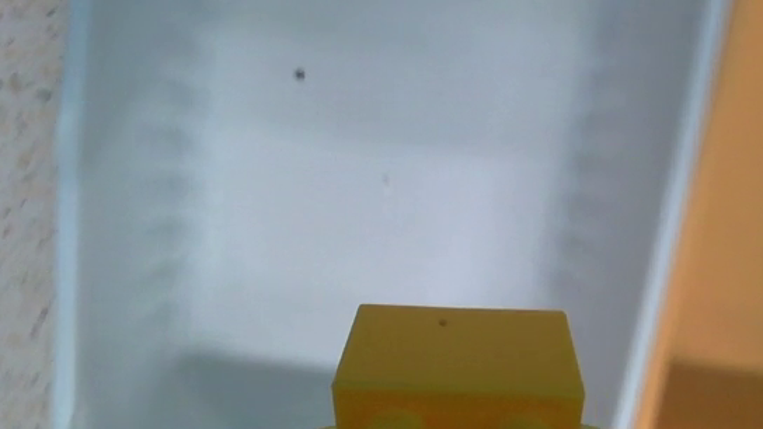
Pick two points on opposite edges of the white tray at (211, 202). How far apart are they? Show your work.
Actual size ≈ 23.6 cm
Opposite edges: (59, 222), (676, 222)
Apparent size = 676 − 59 = 617 px
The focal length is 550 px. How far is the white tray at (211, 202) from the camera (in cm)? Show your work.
Distance = focal length × actual size ÷ apparent size = 550 × 23.6 ÷ 617 = 21.0 cm
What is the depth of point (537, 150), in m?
0.209
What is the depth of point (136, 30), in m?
0.187
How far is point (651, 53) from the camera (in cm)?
20.7
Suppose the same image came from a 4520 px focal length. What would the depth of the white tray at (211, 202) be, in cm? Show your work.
Distance = focal length × actual size ÷ apparent size = 4520 × 23.6 ÷ 617 = 172.9 cm
